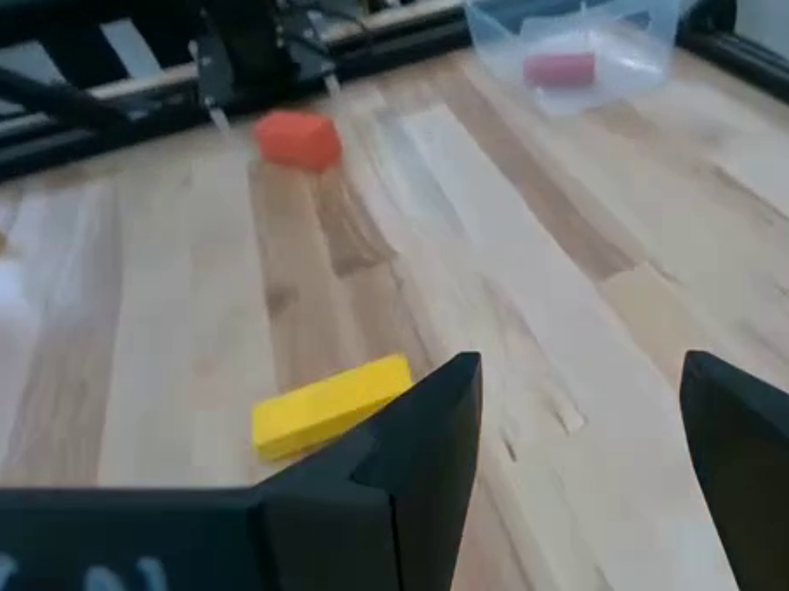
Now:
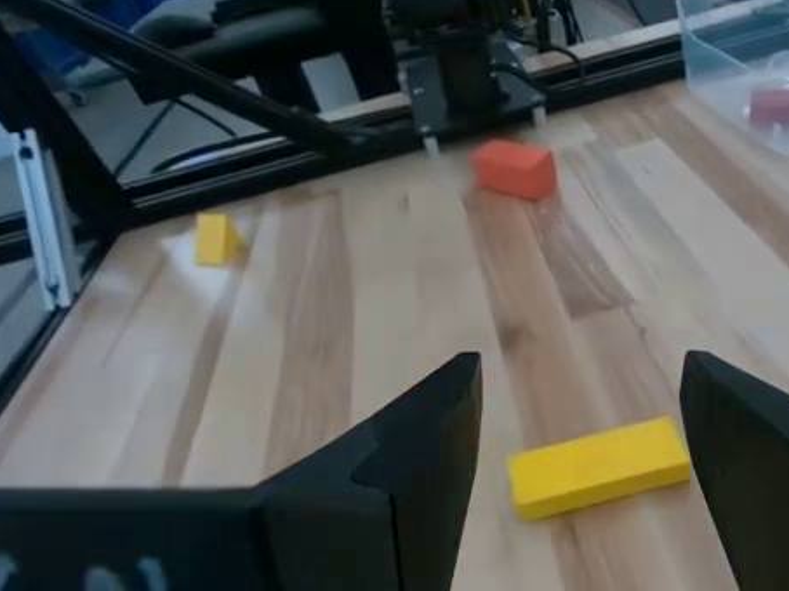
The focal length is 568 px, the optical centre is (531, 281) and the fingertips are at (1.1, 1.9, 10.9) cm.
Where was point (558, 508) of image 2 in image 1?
[297, 443]
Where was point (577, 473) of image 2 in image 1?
[311, 410]
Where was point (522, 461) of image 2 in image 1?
[264, 406]
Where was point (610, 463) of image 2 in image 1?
[343, 397]
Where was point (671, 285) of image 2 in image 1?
[433, 241]
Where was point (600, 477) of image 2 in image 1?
[332, 410]
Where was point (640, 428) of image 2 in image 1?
[375, 365]
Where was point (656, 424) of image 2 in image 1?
[389, 360]
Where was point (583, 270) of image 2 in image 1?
[355, 232]
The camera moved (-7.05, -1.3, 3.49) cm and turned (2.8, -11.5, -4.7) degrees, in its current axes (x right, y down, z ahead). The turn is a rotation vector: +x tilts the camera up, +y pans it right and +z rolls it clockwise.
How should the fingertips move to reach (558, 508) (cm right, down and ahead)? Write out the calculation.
In image 1: (297, 443)
Lens distortion: small
With the camera's turn undone = (297, 443) rotated by (-2.8, 11.5, 4.7) degrees = (407, 448)
Parallax in x = 407 - 558 = -151 px
Pixels from centre = 407 - 531 = -124 px
Depth = (focal length * move right - pixels from centre * move ahead) / parallax = (568 * (-7.05) - (-124) * 3.49) / (-151) = (-4004.4 - (-432.76)) / (-151) = -3571.64 / (-151) = 23.7 cm
Right of the camera = (x - centre x) * depth / focal length = (558 - 531) * 23.7 / 568 = 1.1 cm
Down from the camera = (y - centre y) * depth / focal length = (508 - 281) * 23.7 / 568 = 9.5 cm
Offset = (right, down, depth) - fingertips = (1.1, 9.5, 23.7) - (1.1, 1.9, 10.9) = (0.0, 7.6, 12.8) cm
If I closed now, would that point be between the fingertips? no
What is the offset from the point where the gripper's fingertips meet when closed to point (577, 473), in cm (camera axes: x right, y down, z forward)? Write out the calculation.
In image 1: (311, 410)
Lens distortion: small
With the camera's turn undone = (311, 410) rotated by (-2.8, 11.5, 4.7) degrees = (422, 418)
Parallax in x = 422 - 577 = -155 px
Pixels from centre = 422 - 531 = -109 px
Depth = (focal length * move right - pixels from centre * move ahead) / parallax = (568 * (-7.05) - (-109) * 3.49) / (-155) = (-4004.4 - (-380.41)) / (-155) = -3623.99 / (-155) = 23.4 cm
Right of the camera = (x - centre x) * depth / focal length = (577 - 531) * 23.4 / 568 = 1.9 cm
Down from the camera = (y - centre y) * depth / focal length = (473 - 281) * 23.4 / 568 = 7.9 cm
Offset = (right, down, depth) - fingertips = (1.9, 7.9, 23.4) - (1.1, 1.9, 10.9) = (0.8, 6.0, 12.5) cm
If I closed now, would that point be between the fingertips? no
